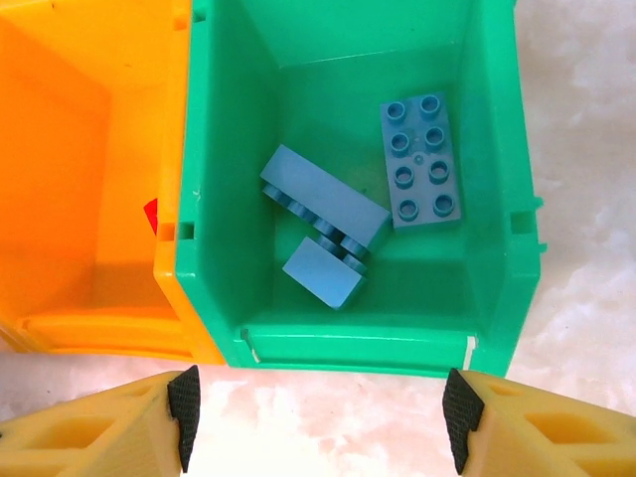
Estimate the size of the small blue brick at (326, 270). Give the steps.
True span ≈ 3.2 cm
Opposite edges: (297, 249), (354, 291)
Span in the image = √((354 - 297)² + (291 - 249)²) = 71 px
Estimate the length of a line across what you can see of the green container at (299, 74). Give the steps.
True span ≈ 12.0 cm
Opposite edges: (182, 187), (532, 187)
Span in the image = 532 - 182 = 350 px
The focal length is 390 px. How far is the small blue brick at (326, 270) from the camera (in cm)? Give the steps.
Distance = focal length · true span / span in the image = 390 · 3.2 / 71 = 17.6 cm
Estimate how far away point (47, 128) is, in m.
0.21
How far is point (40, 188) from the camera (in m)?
0.21
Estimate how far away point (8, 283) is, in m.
0.19
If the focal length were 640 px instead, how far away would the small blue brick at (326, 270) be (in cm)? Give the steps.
Distance = focal length · true span / span in the image = 640 · 3.2 / 71 = 28.8 cm
